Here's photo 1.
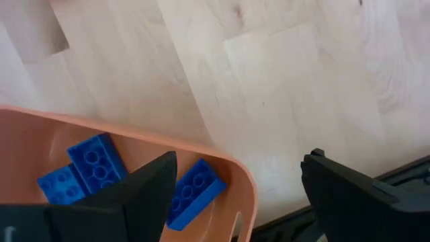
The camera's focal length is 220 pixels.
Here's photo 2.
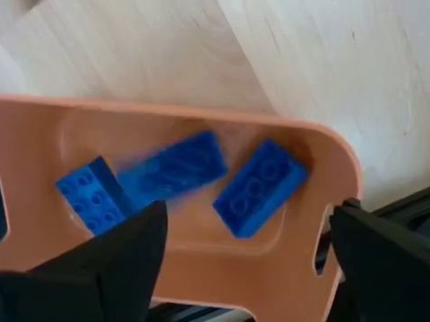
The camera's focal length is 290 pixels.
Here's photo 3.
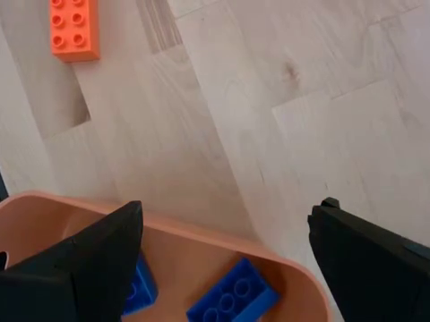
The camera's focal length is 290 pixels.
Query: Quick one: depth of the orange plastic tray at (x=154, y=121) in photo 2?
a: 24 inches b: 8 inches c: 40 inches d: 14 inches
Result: b: 8 inches
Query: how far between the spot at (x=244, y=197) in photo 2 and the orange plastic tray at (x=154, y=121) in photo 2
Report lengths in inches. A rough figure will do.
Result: 3 inches
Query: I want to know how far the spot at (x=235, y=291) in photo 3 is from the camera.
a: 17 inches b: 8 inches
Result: b: 8 inches
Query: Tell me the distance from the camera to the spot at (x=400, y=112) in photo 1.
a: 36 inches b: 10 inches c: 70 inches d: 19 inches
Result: b: 10 inches
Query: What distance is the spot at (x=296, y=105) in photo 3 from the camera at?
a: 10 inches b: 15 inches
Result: a: 10 inches
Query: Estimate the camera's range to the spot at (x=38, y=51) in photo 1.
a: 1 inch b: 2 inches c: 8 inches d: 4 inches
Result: c: 8 inches
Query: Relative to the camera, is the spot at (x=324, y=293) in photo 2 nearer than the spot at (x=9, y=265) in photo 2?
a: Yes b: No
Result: a: Yes
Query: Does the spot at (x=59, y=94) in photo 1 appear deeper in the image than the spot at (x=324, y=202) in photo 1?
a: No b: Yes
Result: b: Yes
